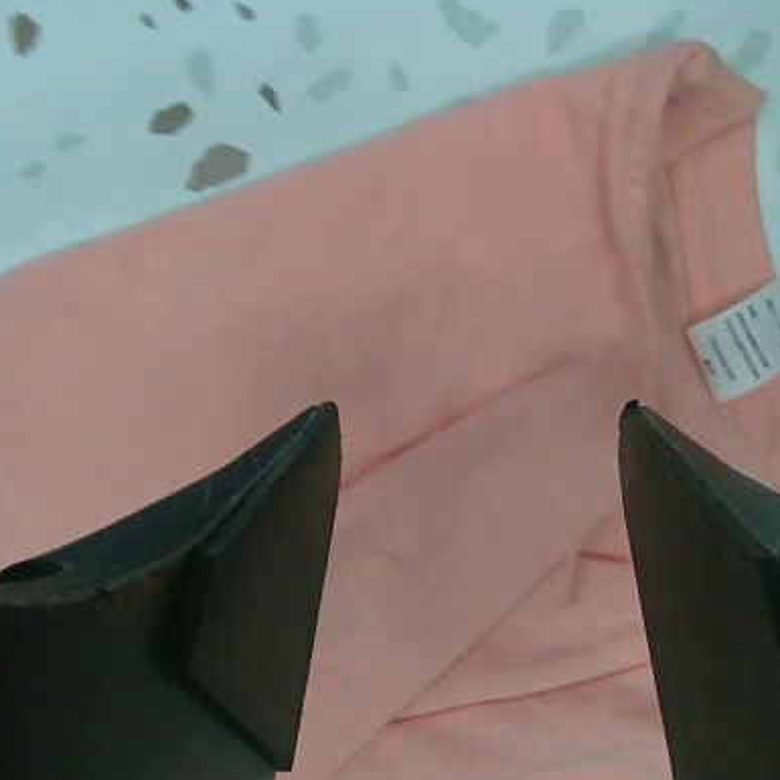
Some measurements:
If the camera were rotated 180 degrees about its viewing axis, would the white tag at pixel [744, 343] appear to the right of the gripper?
No.
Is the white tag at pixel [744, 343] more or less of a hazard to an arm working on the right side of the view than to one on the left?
More.
